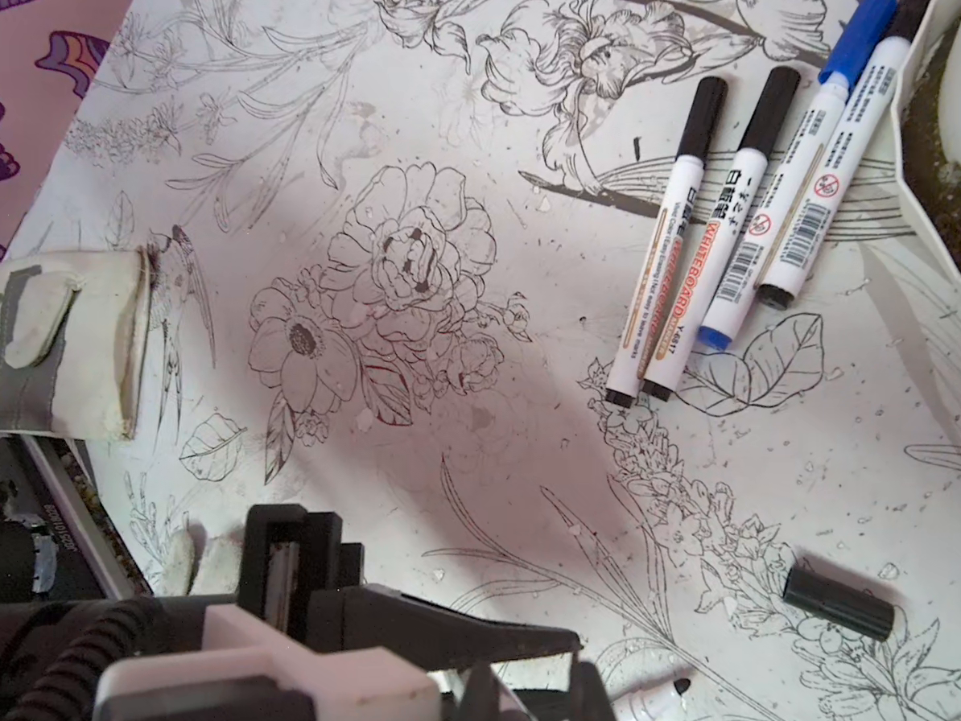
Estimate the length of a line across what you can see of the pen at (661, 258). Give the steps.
Physical size: about 13.7 cm
Edge pixels: (617, 404), (717, 78)
Size in pixels = sqrt((717 - 617)^2 + (404 - 78)^2) = 341 px
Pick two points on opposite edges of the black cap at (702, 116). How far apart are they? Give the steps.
Physical size: about 3.2 cm
Edge pixels: (691, 154), (715, 77)
Size in pixels = sqrt((715 - 691)^2 + (154 - 77)^2) = 81 px
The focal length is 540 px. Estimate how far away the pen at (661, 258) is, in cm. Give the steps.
Depth = focal length * physical size / size in pixels = 540 * 13.7 / 341 = 21.7 cm
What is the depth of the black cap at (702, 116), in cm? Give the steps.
Depth = focal length * physical size / size in pixels = 540 * 3.2 / 81 = 21.3 cm
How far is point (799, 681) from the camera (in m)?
0.21
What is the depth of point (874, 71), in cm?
20.8
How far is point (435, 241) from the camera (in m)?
0.29
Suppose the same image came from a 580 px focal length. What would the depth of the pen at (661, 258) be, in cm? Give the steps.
Depth = focal length * physical size / size in pixels = 580 * 13.7 / 341 = 23.3 cm
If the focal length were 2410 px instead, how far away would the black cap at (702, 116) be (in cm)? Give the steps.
Depth = focal length * physical size / size in pixels = 2410 * 3.2 / 81 = 95.2 cm
